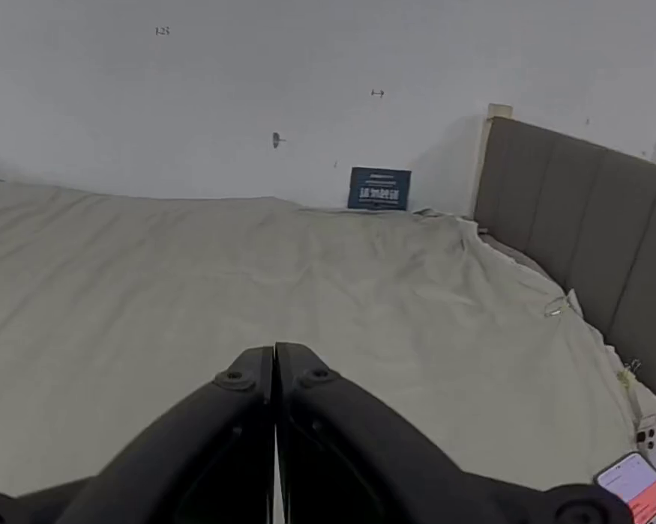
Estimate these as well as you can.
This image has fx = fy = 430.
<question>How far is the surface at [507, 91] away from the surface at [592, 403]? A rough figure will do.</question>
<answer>967 millimeters.</answer>
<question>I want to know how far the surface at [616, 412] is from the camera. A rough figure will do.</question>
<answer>480 millimeters.</answer>
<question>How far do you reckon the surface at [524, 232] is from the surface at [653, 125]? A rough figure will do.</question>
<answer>945 millimeters.</answer>
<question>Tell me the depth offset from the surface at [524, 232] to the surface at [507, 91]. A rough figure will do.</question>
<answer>254 millimeters.</answer>
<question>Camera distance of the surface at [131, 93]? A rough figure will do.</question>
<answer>1033 millimeters.</answer>
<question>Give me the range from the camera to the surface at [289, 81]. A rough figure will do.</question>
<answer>1071 millimeters.</answer>
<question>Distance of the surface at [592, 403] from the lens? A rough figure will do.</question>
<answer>499 millimeters.</answer>
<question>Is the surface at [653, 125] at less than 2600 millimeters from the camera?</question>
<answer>Yes.</answer>
